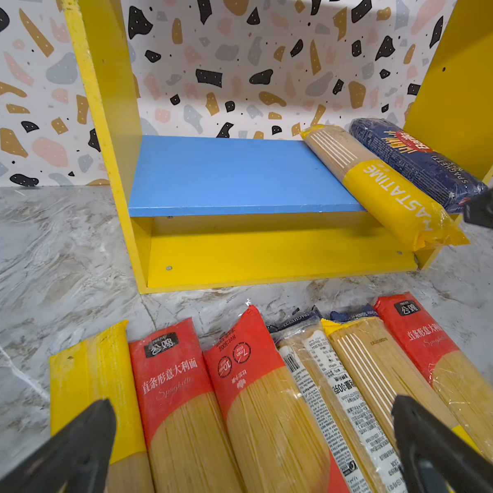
1. Name the side of the red spaghetti pack seen at 283,456 where the yellow pack seen at 398,204 isn't, right or left.
Left.
2. Under the rule 'ignore the red spaghetti pack seen at 283,456 unless it is the farther of it and the yellow pack seen at 398,204 from the lens', is the red spaghetti pack seen at 283,456 ignored?
Yes.
3. Looking from the camera, where would a wedge on the yellow pack seen at 398,204 stop it from drifting sideways into the red spaghetti pack seen at 283,456, right or left?
Left.
